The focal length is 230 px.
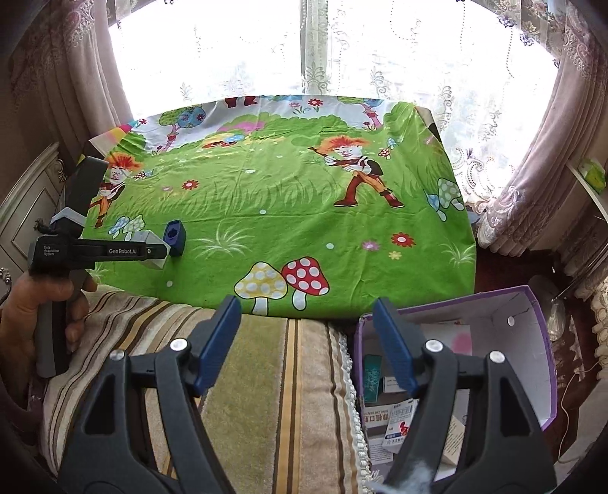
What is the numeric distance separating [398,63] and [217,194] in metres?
0.64

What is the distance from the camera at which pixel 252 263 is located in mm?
299

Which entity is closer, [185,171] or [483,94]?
[185,171]

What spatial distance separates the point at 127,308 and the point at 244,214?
22.5 centimetres

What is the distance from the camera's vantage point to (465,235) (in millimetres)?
307

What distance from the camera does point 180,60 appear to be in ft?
1.69

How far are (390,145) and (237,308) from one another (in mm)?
475

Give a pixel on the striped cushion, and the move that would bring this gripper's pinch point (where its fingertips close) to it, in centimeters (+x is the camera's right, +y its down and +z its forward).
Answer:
(266, 380), offset (-3.2, 7.3, 2.2)

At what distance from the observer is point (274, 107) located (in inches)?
24.18

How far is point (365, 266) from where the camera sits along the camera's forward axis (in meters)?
0.29

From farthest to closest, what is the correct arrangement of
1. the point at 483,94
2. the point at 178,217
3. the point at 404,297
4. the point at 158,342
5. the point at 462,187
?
the point at 462,187 → the point at 483,94 → the point at 178,217 → the point at 404,297 → the point at 158,342

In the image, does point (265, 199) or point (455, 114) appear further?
point (455, 114)

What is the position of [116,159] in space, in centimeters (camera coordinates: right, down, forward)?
(-53.2, -21.4, 46.2)

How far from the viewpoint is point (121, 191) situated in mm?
432

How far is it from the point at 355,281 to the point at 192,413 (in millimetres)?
252

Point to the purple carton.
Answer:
(532, 323)

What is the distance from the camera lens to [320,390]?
0.517ft

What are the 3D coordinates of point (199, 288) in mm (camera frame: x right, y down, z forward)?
(-139, 67, 273)

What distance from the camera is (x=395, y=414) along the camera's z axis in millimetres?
219
